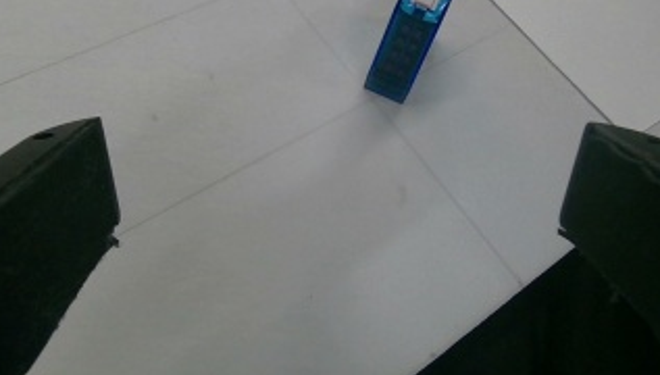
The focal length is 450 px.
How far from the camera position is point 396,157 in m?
0.207

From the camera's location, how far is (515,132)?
0.223m

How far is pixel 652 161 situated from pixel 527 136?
0.158 metres

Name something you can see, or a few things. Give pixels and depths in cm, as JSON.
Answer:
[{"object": "box", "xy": [415, 21], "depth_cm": 17.8}]

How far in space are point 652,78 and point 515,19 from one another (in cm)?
7.9

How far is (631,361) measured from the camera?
21.2cm

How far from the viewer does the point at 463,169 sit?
0.210m

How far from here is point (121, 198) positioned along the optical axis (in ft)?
0.592

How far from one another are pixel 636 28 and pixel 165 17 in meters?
0.262

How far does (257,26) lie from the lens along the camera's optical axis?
0.745 feet

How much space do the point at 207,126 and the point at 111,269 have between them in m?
0.072

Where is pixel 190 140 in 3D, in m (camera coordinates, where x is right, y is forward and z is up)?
(-0.062, 0.196, 0.021)

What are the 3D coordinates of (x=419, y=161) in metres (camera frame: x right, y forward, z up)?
(0.040, 0.209, 0.012)

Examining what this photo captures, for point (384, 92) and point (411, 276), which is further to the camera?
point (384, 92)

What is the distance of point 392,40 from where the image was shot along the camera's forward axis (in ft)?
0.622

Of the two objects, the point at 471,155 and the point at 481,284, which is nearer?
the point at 481,284

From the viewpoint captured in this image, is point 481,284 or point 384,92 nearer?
point 481,284

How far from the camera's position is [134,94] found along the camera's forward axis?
7.91 inches
